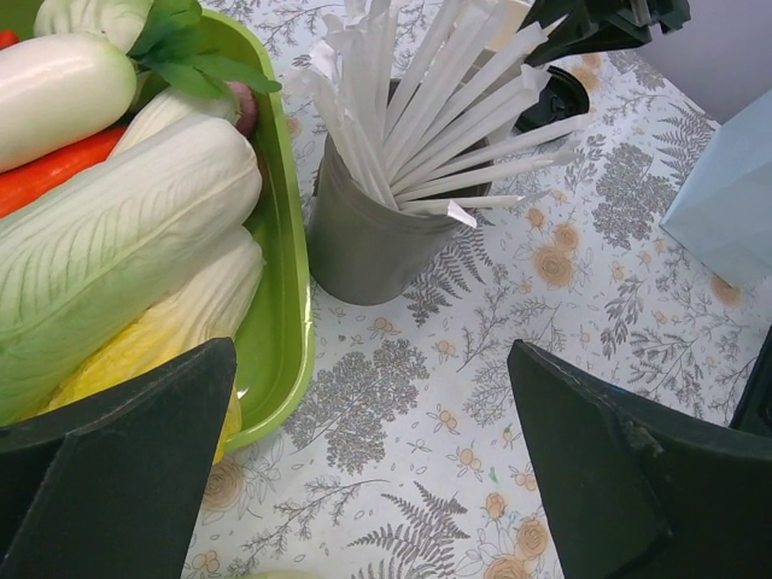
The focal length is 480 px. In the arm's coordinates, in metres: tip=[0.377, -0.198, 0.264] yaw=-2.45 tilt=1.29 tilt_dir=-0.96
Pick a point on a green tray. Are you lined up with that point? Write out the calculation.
Green tray: at (274, 338)
Going straight down, the gripper lands at: (299, 435)
Error right in the image ≈ -0.026 m
Error up in the image ≈ 0.072 m
Image right, in the arm's axes = (cos(yaw), sin(yaw)) = (cos(-2.45), sin(-2.45)) = (-0.770, -0.638)
Image up, in the arm's axes = (-sin(yaw), cos(yaw)) = (0.638, -0.770)
Move = error right × image right + error up × image up = -0.026 × (-0.770, -0.638) + 0.072 × (0.638, -0.770) = (0.066, -0.039) m
New position = tip + move = (0.377, -0.198) + (0.066, -0.039) = (0.443, -0.237) m
Distance to move = √(0.066² + (-0.039)²) = 0.077 m
Lined up (within 0.02 m)? 0.077 ≥ 0.02, so no
